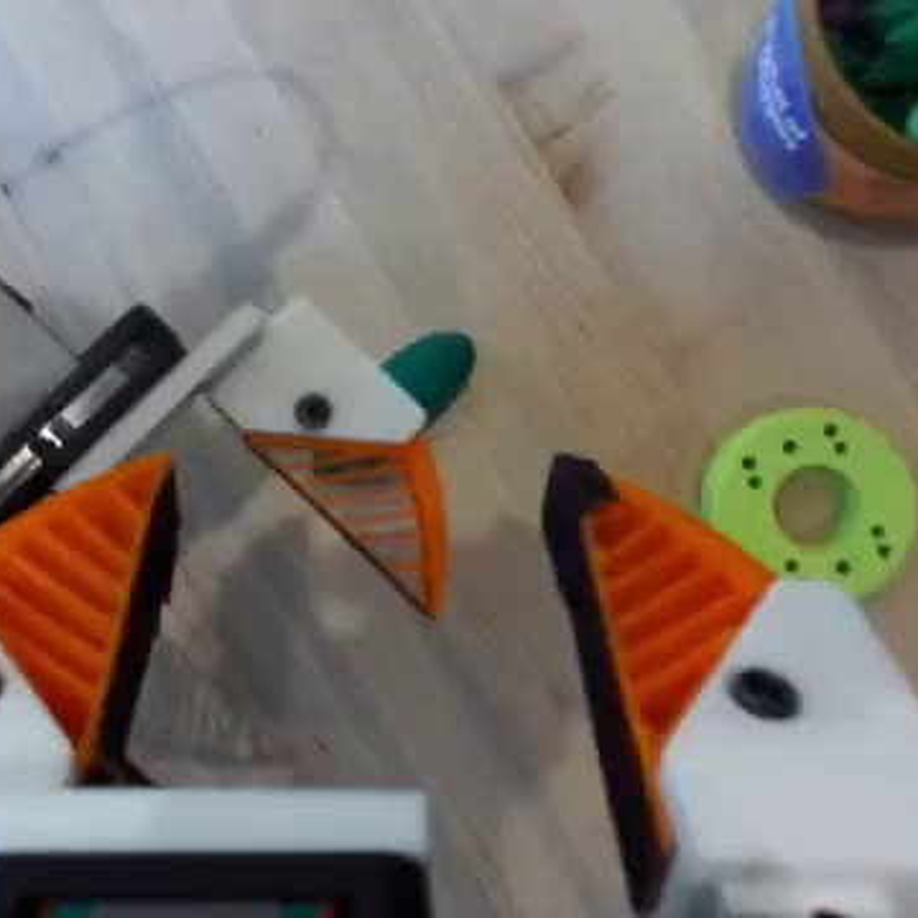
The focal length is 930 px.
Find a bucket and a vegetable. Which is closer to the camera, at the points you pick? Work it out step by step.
Bucket: pixel (909, 103), depth ≈ 35.6 cm
Vegetable: pixel (434, 371), depth ≈ 40.7 cm
Compare the depths: 35.6 < 40.7
Closer: bucket
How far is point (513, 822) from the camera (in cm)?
42.1
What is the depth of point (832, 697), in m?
0.112
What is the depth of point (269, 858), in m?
0.109
